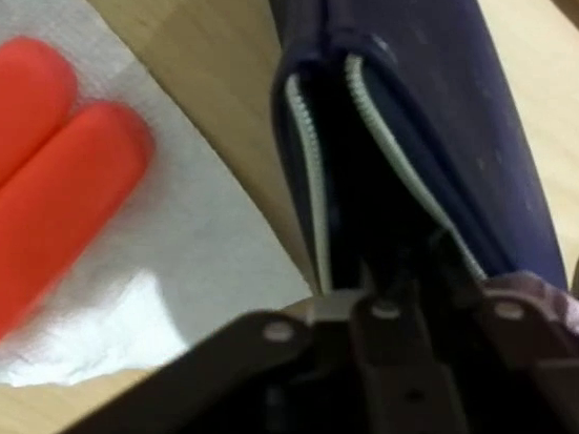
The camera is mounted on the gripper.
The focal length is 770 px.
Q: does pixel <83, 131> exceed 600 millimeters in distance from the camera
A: no
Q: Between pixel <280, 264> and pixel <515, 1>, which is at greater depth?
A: Pixel <280, 264> is further.
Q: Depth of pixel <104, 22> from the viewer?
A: Depth: 268 millimeters.
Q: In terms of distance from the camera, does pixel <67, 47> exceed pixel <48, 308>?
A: no
